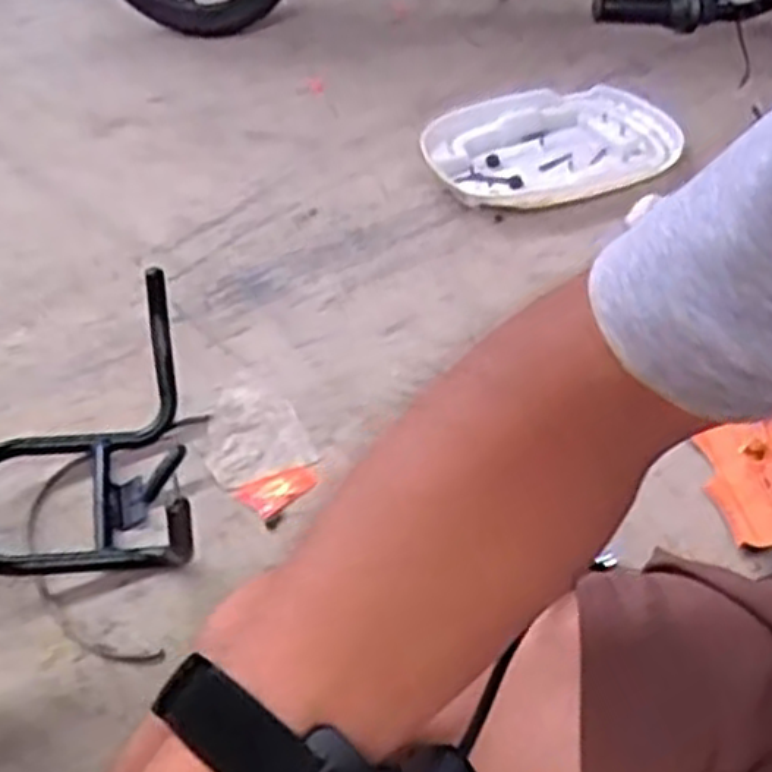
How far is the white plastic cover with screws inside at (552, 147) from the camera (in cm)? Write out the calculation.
Edges: (430, 169), (676, 121)
Physical size ≈ 36.9 cm
Size in the image = √((676 - 430)² + (169 - 121)²) = 251 px
Focal length ≈ 1000 px
Distance = focal length × physical size / size in the image = 1000 × 36.9 / 251 = 147.0 cm
